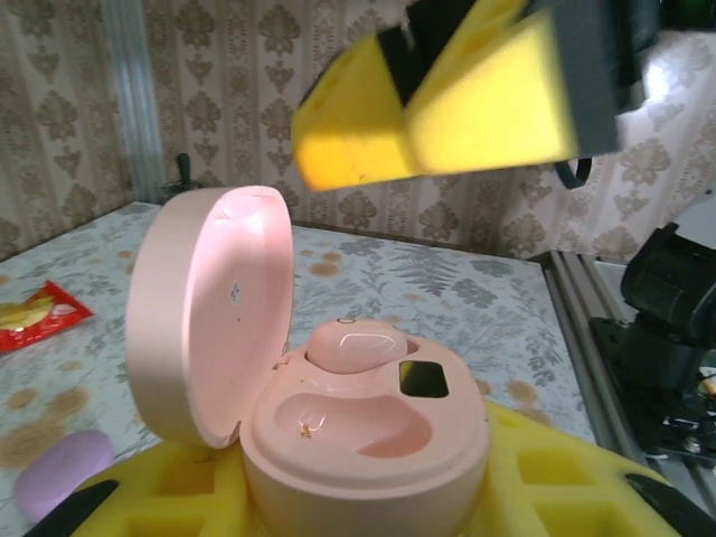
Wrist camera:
If you traced a finger across the picture starting from its right side, would it hit the pink earbud at x=344, y=346 after the lid?
A: no
B: yes
A

Hit the lid from its right side, as seen in the image: would it move toward the picture's middle?
A: no
B: yes
A

